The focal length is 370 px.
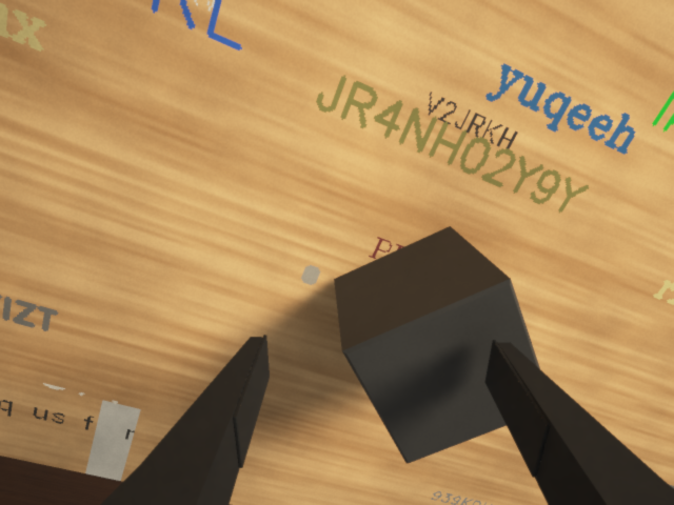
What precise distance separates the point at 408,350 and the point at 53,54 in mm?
157

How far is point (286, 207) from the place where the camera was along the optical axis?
15.3 centimetres

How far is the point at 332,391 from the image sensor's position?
0.619ft

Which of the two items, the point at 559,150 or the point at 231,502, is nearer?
the point at 559,150

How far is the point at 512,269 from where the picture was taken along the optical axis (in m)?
0.169

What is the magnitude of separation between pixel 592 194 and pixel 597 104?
3.6cm

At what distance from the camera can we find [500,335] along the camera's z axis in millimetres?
115

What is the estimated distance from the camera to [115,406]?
185 mm

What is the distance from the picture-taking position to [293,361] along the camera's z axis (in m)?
0.181

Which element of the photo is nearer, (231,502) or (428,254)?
(428,254)

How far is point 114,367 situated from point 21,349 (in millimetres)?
40

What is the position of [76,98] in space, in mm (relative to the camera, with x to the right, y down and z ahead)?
(-94, -56, 134)

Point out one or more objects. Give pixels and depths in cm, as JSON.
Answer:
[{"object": "cube", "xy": [430, 339], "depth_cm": 11.4}]

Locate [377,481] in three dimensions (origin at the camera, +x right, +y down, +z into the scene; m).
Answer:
(0.023, 0.132, 0.214)

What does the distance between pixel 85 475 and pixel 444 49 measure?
5.696 feet

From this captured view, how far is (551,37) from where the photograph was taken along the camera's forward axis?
0.136 meters

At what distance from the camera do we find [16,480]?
4.301 feet
